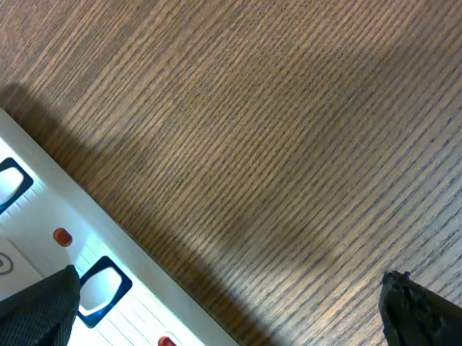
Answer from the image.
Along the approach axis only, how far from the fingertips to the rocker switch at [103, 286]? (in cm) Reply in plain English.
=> Along the tool axis, the rocker switch at [103, 286] sits beyond the tool tip by 1.0 centimeters.
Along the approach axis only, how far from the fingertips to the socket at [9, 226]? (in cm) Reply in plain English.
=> Along the tool axis, the socket at [9, 226] sits beyond the tool tip by 2.1 centimeters.
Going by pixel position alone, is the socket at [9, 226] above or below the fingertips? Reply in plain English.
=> In the image, the socket at [9, 226] is above the fingertips.
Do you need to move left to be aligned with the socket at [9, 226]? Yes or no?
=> Yes
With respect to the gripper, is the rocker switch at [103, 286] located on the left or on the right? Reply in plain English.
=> Relative to my fingers, the rocker switch at [103, 286] is on my left.
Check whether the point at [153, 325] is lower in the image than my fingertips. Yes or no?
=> Yes.
